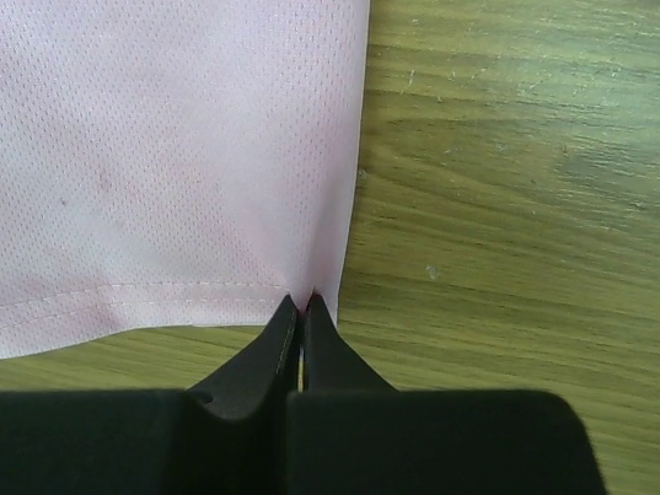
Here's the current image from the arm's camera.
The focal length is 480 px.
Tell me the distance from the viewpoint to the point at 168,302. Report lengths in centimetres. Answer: Around 15.3 cm
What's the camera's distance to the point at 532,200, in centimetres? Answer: Around 12.2 cm
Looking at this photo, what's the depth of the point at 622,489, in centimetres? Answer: Around 19.7 cm
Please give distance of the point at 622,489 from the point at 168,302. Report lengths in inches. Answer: Around 7.6 in
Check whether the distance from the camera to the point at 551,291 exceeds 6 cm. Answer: Yes
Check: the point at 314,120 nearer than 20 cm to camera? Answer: Yes
